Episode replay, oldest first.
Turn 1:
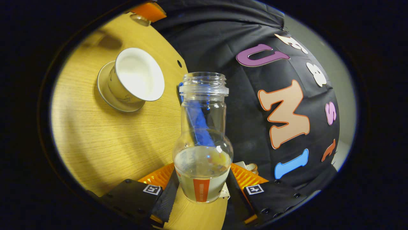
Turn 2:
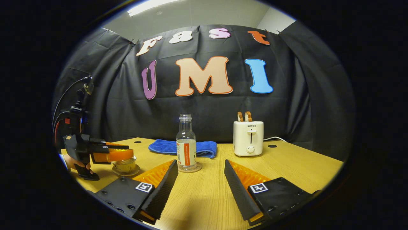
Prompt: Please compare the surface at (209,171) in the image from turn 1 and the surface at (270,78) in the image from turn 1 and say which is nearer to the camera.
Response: The surface at (209,171) in the image from turn 1

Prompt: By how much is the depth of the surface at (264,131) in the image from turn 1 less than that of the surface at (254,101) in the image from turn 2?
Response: 10.4 cm

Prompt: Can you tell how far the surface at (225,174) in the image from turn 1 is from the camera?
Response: 8.9 cm

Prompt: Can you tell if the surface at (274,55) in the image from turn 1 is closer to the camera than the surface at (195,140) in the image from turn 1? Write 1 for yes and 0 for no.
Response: 0

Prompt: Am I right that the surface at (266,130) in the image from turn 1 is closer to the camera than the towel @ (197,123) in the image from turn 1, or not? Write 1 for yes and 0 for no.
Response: 0

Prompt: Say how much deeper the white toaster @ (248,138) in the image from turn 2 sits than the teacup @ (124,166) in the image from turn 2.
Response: 18.3 cm

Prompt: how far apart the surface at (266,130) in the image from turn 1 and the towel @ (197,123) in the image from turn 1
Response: 48.6 cm

